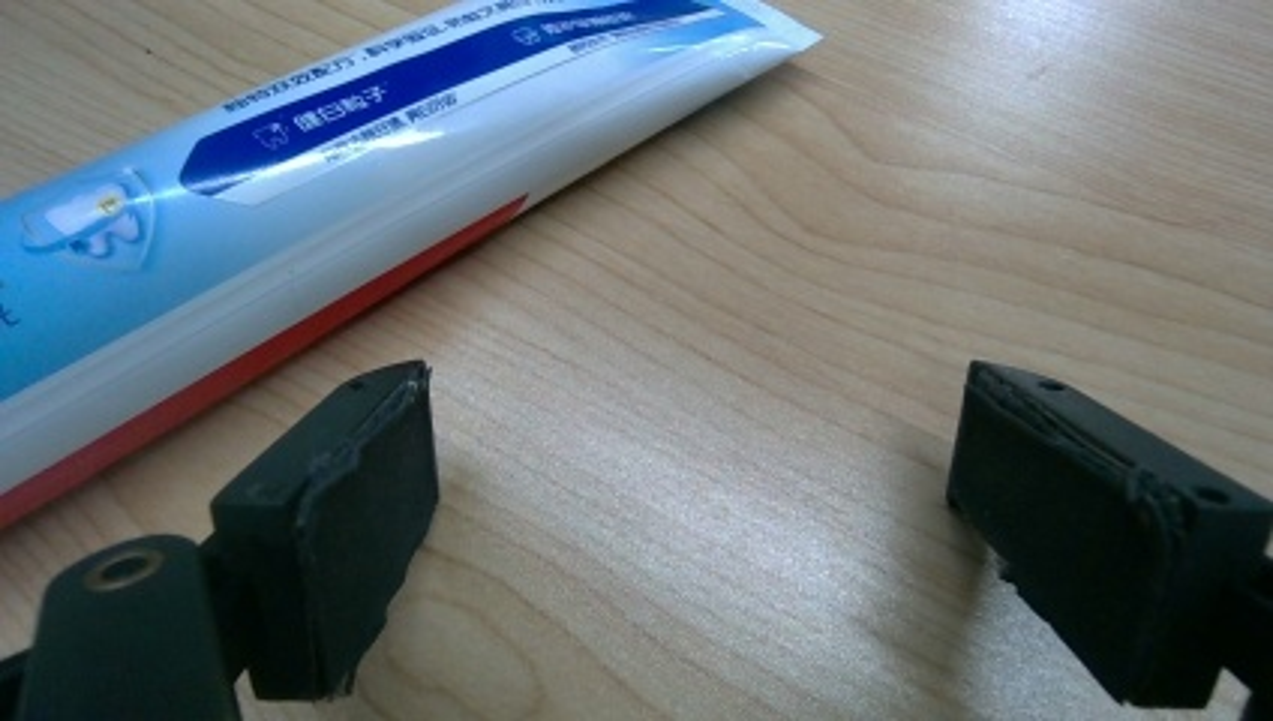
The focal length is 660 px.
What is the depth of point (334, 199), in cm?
10.0
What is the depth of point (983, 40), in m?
0.155
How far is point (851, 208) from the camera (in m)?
0.131
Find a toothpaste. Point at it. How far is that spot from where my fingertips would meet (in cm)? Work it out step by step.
Where the fingertips would meet: at (687, 398), depth ≈ 11.2 cm
Toothpaste: at (301, 166), depth ≈ 9.8 cm
Ahead = object depth − fingertip depth = 9.8 − 11.2 = -1.4 cm
Right of the fingertips ≈ -5.9 cm
Down from the fingertips ≈ -3.6 cm
Distance = √(ahead² + right² + down²) = √((-1.4)² + (-5.9)² + (-3.6)²) = 7.1 cm
